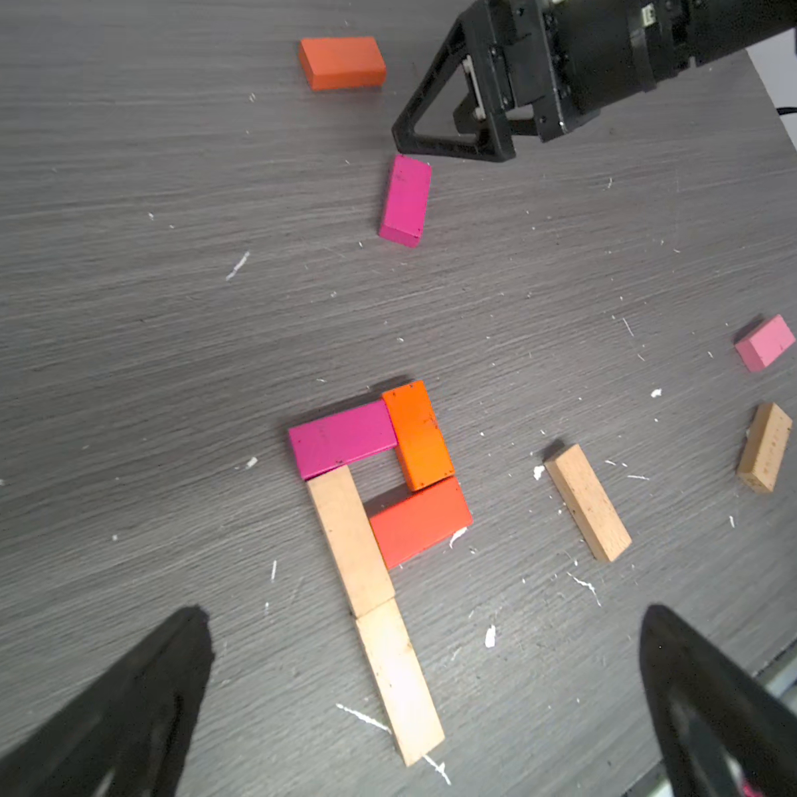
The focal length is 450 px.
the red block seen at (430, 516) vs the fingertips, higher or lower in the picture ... higher
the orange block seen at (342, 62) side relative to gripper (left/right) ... left
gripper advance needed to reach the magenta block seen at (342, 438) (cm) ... 15.9
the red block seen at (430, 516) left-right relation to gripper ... right
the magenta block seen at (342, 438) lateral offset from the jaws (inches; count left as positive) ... +1.7
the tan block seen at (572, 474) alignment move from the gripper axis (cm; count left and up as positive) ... (-11.0, -10.4)
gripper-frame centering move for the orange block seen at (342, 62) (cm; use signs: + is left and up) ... (+5.3, +13.8)
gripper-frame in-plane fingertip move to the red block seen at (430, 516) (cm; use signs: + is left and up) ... (-1.1, -10.1)
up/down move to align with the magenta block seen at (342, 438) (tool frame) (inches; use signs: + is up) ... -2.3
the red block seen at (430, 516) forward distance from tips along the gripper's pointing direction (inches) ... 5.7
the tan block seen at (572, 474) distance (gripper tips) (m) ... 0.240
